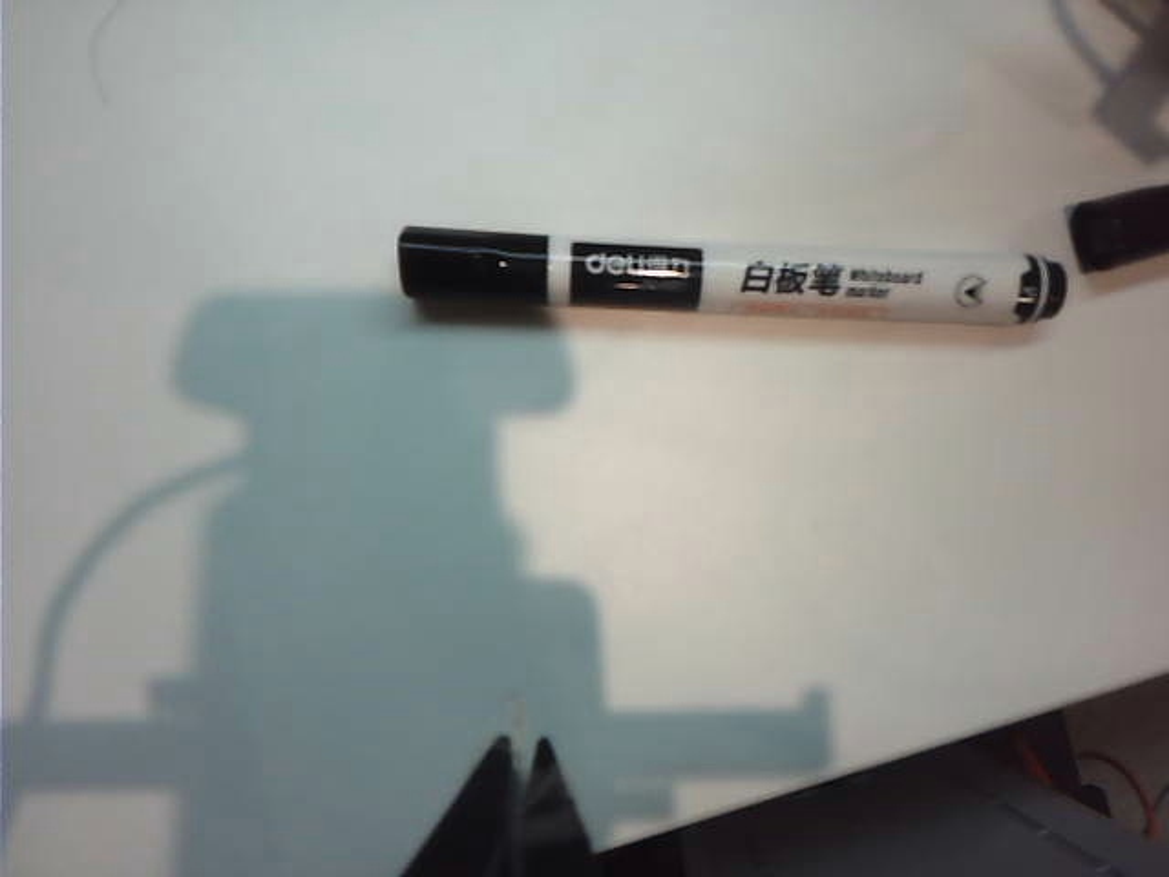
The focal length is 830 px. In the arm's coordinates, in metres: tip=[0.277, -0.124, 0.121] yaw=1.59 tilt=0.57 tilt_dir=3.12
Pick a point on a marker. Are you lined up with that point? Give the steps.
Marker: at (444, 264)
Going straight down, the gripper lands at: (547, 635)
Gap right in the picture ≈ -0.022 m
Gap up in the picture ≈ 0.078 m
Picture right, in the arm's axes = (cos(yaw), sin(yaw)) = (cos(1.59), sin(1.59)) = (-0.019, 1.000)
Picture up, in the arm's axes = (-sin(yaw), cos(yaw)) = (-1.000, -0.019)
Move = gap right × picture right + gap up × picture up = -0.022 × (-0.019, 1.000) + 0.078 × (-1.000, -0.019) = (-0.078, -0.023) m
Target = tip + move = (0.277, -0.124) + (-0.078, -0.023) = (0.199, -0.147) m
Length of the move = √((-0.078)² + (-0.023)²) = 0.081 m
Lined up (within 0.02 m)? 0.081 ≥ 0.02, so no
